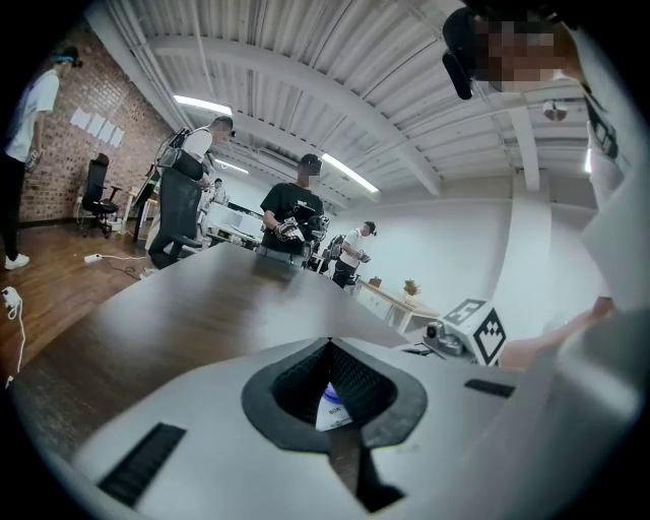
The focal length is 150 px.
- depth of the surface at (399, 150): 1.79 meters
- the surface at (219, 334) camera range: 0.22 meters
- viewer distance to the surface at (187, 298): 0.25 meters
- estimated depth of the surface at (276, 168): 3.79 meters
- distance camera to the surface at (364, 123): 1.57 meters
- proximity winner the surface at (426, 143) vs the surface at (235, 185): The surface at (426, 143)
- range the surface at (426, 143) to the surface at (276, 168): 3.64 meters
